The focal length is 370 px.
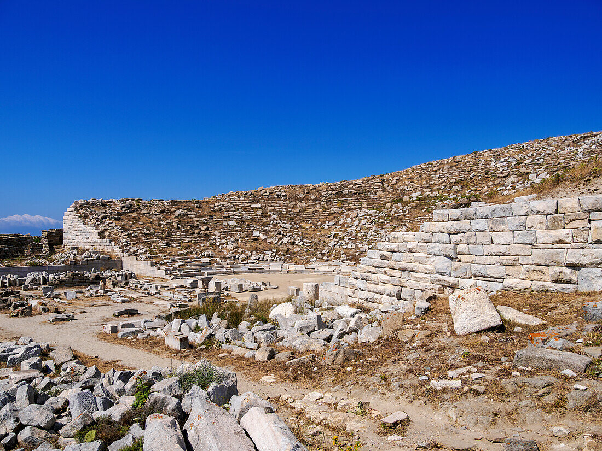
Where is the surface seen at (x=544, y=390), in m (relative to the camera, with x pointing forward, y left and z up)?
(4.04, -2.67, -1.81)

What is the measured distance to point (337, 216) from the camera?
32719 mm

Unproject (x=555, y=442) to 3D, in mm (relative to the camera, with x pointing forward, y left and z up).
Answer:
(3373, -2322, -1984)

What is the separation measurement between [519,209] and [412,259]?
9.98ft

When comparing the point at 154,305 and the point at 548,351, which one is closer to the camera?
the point at 548,351

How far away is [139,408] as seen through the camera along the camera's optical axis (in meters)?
4.12

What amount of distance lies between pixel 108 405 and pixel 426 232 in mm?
8436

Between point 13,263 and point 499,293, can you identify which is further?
point 13,263

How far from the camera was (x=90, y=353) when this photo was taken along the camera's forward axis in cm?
830

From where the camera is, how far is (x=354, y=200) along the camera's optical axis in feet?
113

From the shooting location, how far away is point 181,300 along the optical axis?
15.1 metres

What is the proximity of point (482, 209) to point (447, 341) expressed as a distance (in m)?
4.24

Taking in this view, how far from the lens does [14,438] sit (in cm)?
378

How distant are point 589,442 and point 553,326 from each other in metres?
2.88

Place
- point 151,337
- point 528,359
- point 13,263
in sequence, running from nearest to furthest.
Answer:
1. point 528,359
2. point 151,337
3. point 13,263

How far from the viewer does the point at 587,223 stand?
287 inches

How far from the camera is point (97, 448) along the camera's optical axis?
348 cm

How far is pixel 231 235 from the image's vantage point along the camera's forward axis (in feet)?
103

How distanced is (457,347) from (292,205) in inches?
1208

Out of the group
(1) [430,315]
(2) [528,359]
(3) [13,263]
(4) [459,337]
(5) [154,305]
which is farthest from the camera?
(3) [13,263]

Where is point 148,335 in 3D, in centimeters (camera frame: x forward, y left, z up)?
(962, 397, -288)

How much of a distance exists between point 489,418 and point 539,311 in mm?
3551

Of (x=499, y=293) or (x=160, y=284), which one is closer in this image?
(x=499, y=293)
